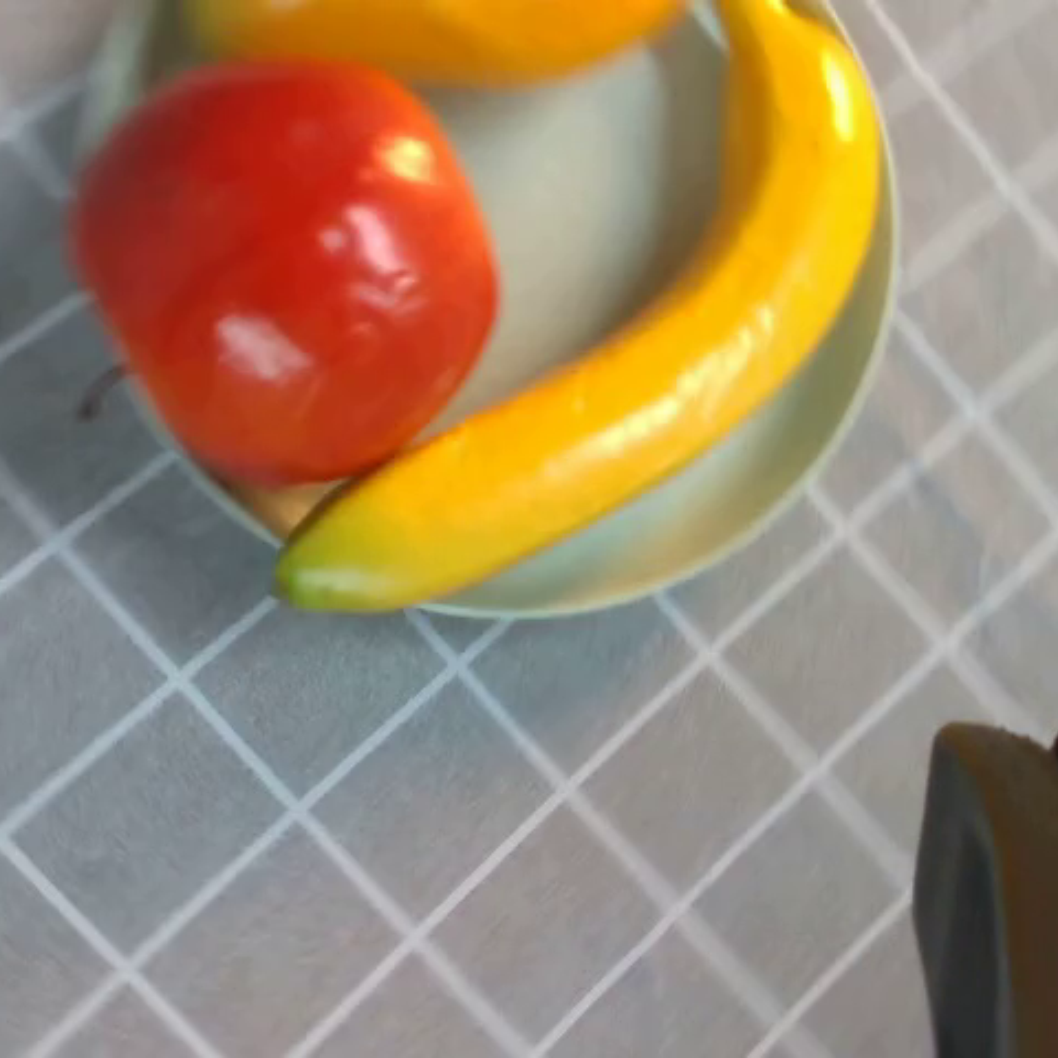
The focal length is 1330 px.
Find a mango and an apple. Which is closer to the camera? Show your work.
Mango: pixel (428, 34), depth ~ 26.2 cm
Apple: pixel (283, 265), depth ~ 22.2 cm
Depths: 22.2 < 26.2
Closer to the camera: apple
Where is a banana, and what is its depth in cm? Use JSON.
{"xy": [646, 375], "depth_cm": 26.1}
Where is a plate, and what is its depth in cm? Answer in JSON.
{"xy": [801, 472], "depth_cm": 29.8}
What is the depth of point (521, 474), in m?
0.251
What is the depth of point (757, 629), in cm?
31.5
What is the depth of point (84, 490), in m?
0.288
